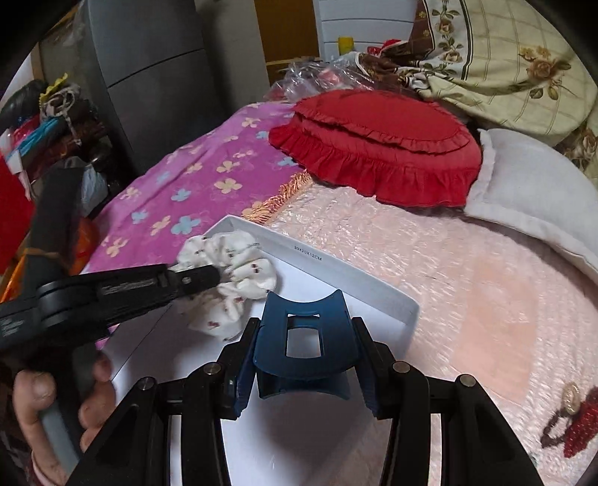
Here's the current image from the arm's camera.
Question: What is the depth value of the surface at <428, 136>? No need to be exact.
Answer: 22 cm

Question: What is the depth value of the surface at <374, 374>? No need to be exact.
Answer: 7 cm

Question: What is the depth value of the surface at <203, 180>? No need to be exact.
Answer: 36 cm

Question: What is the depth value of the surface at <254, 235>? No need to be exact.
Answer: 23 cm

